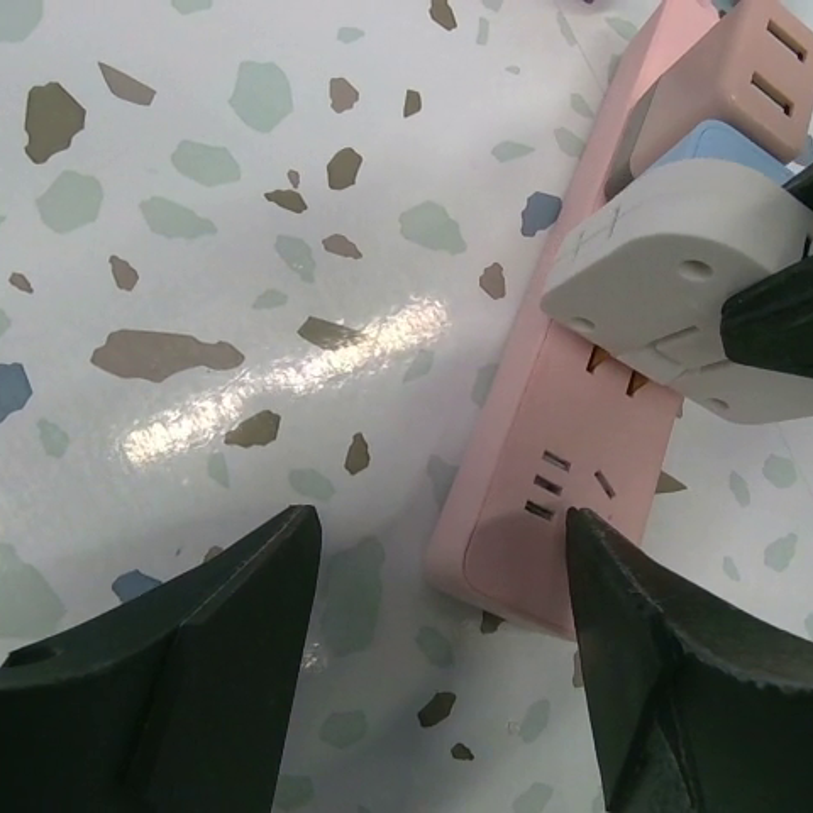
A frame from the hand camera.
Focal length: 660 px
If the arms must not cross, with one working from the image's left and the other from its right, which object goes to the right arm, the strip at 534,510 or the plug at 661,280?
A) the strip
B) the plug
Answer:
B) the plug
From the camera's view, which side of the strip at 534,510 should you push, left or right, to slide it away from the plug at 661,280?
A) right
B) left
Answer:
A) right
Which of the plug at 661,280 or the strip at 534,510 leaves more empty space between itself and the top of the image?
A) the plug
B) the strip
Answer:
B) the strip
